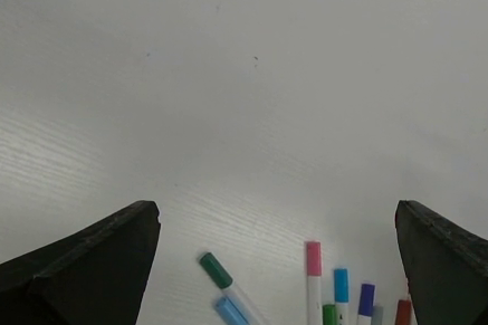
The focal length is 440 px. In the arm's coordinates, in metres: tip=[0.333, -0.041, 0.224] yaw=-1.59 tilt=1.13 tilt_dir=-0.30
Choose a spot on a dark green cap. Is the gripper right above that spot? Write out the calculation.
Dark green cap: pixel (212, 266)
Spot straight below the gripper: (144, 222)
Gap right in the image ≈ 0.055 m
Gap up in the image ≈ -0.035 m
Image right, in the arm's axes = (cos(yaw), sin(yaw)) = (cos(-1.59), sin(-1.59)) = (-0.019, -1.000)
Image up, in the arm's axes = (-sin(yaw), cos(yaw)) = (1.000, -0.019)
Move = gap right × image right + gap up × image up = 0.055 × (-0.019, -1.000) + (-0.035) × (1.000, -0.019) = (-0.036, -0.054) m
Goal = tip + move = (0.333, -0.041) + (-0.036, -0.054) = (0.297, -0.095) m
Distance to move = √((-0.036)² + (-0.054)²) = 0.065 m
Lined up (within 0.02 m)? 0.065 ≥ 0.02, so no
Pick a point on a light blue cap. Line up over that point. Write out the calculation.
Light blue cap: pixel (227, 309)
Spot straight below the gripper: (144, 222)
Gap right in the image ≈ 0.067 m
Gap up in the image ≈ -0.070 m
Image right, in the arm's axes = (cos(yaw), sin(yaw)) = (cos(-1.59), sin(-1.59)) = (-0.019, -1.000)
Image up, in the arm's axes = (-sin(yaw), cos(yaw)) = (1.000, -0.019)
Move = gap right × image right + gap up × image up = 0.067 × (-0.019, -1.000) + (-0.070) × (1.000, -0.019) = (-0.071, -0.066) m
Goal = tip + move = (0.333, -0.041) + (-0.071, -0.066) = (0.262, -0.107) m
Distance to move = √((-0.071)² + (-0.066)²) = 0.097 m
Lined up to begin with (within 0.02 m)? 0.097 ≥ 0.02, so no
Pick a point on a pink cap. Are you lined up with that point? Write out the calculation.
Pink cap: pixel (314, 260)
Spot straight below the gripper: (144, 222)
Gap right in the image ≈ 0.152 m
Gap up in the image ≈ -0.034 m
Image right, in the arm's axes = (cos(yaw), sin(yaw)) = (cos(-1.59), sin(-1.59)) = (-0.019, -1.000)
Image up, in the arm's axes = (-sin(yaw), cos(yaw)) = (1.000, -0.019)
Move = gap right × image right + gap up × image up = 0.152 × (-0.019, -1.000) + (-0.034) × (1.000, -0.019) = (-0.037, -0.151) m
Goal = tip + move = (0.333, -0.041) + (-0.037, -0.151) = (0.296, -0.192) m
Distance to move = √((-0.037)² + (-0.151)²) = 0.155 m
Lined up (within 0.02 m)? 0.155 ≥ 0.02, so no
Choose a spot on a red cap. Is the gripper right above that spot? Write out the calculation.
Red cap: pixel (403, 316)
Spot straight below the gripper: (144, 222)
Gap right in the image ≈ 0.264 m
Gap up in the image ≈ -0.095 m
Image right, in the arm's axes = (cos(yaw), sin(yaw)) = (cos(-1.59), sin(-1.59)) = (-0.019, -1.000)
Image up, in the arm's axes = (-sin(yaw), cos(yaw)) = (1.000, -0.019)
Move = gap right × image right + gap up × image up = 0.264 × (-0.019, -1.000) + (-0.095) × (1.000, -0.019) = (-0.100, -0.262) m
Goal = tip + move = (0.333, -0.041) + (-0.100, -0.262) = (0.233, -0.303) m
Distance to move = √((-0.100)² + (-0.262)²) = 0.280 m
Lined up (within 0.02 m)? 0.280 ≥ 0.02, so no
